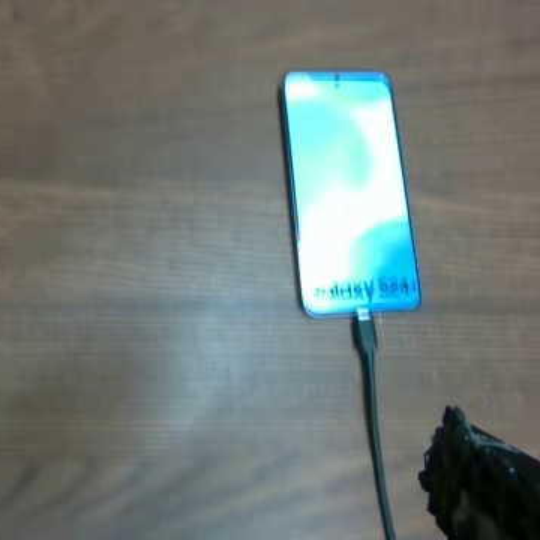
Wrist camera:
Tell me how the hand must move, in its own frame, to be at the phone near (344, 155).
3.5 in right / 0.1 in up / 9.5 in forward
